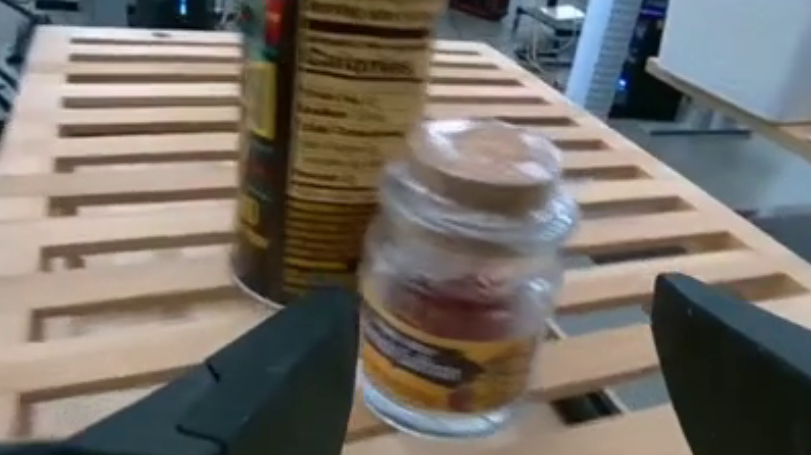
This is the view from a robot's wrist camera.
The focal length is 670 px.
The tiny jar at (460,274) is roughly 0.037 m across.
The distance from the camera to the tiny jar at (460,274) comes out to 0.118 m.
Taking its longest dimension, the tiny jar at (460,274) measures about 0.066 m.
